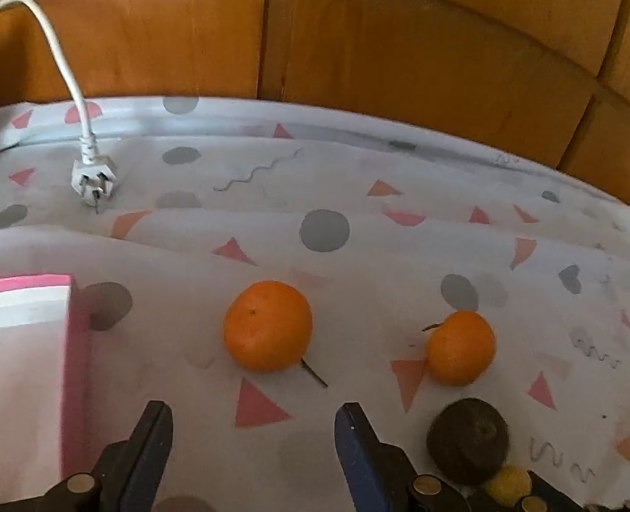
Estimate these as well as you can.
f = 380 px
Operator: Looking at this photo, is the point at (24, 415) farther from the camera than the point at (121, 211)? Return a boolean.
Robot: false
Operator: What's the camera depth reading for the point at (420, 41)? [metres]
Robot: 0.31 m
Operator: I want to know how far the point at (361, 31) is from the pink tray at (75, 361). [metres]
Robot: 0.34 m
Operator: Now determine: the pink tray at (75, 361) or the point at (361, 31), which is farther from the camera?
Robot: the point at (361, 31)
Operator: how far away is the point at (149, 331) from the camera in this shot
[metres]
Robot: 0.16 m
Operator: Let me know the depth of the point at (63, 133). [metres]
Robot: 0.27 m
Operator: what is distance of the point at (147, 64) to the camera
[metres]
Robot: 0.29 m
